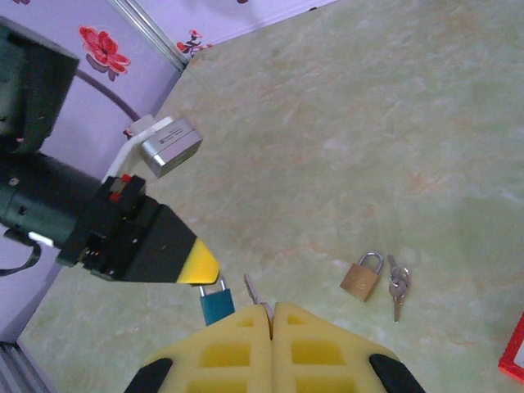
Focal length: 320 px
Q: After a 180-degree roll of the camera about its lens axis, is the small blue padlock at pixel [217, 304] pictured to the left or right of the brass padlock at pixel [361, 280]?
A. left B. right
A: B
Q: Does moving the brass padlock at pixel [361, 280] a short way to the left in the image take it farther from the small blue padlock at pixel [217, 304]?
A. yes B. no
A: B
